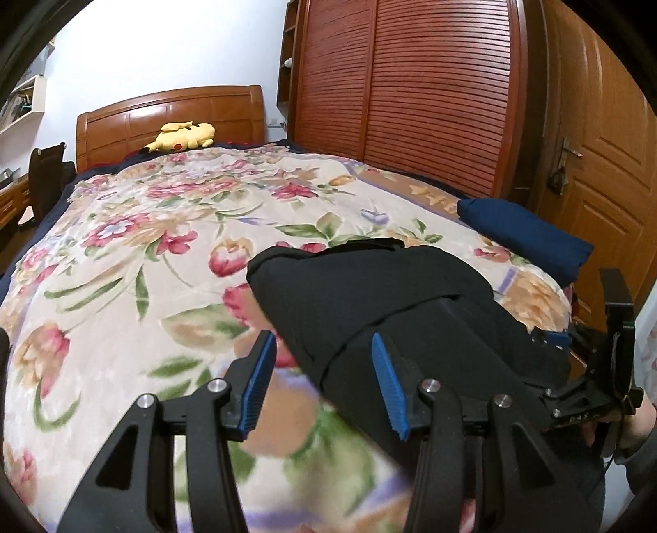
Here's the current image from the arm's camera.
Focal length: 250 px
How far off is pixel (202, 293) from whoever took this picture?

Roughly 0.328 m.

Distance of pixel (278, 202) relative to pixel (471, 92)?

roughly 0.778 m

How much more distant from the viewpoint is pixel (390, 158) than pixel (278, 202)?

0.378 m, approximately.

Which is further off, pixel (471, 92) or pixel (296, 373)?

Pixel (471, 92), it's more distant.

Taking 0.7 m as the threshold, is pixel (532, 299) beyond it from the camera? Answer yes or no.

No.

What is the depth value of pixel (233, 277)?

Around 0.367 m.

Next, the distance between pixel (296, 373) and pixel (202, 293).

I'd say 0.188 m.

